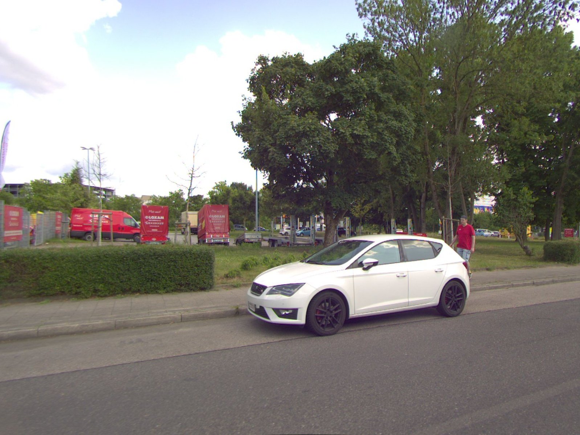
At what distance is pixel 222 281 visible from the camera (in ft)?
29.5

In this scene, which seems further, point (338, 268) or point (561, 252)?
point (561, 252)

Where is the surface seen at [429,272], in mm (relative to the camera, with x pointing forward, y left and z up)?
(6091, -2442, -928)

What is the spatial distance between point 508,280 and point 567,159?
29.3 m

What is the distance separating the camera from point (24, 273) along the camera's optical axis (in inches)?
287

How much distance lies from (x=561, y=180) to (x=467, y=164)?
1399cm

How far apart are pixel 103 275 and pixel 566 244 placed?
17.6m

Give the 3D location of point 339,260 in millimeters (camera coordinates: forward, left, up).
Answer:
(5512, -774, -646)

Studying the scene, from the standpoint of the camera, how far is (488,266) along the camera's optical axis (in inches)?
501

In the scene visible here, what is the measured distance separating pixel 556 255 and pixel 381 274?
14.0 meters

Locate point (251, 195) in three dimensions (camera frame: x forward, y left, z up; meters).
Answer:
(43.35, 4.58, 2.59)

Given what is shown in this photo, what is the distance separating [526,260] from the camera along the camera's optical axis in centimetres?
1446

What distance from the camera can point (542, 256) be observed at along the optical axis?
52.0 feet

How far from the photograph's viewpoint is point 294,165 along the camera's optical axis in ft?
64.6

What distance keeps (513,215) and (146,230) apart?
68.6 ft

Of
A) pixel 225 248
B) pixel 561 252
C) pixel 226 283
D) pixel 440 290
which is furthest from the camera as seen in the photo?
pixel 225 248

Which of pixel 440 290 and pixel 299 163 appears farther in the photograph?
pixel 299 163

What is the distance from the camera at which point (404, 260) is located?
5962 mm

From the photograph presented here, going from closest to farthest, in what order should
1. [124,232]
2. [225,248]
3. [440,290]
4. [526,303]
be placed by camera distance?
1. [440,290]
2. [526,303]
3. [225,248]
4. [124,232]

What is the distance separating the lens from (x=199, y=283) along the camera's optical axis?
331 inches

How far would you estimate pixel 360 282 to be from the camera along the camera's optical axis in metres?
5.44

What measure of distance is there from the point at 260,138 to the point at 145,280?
31.8 ft
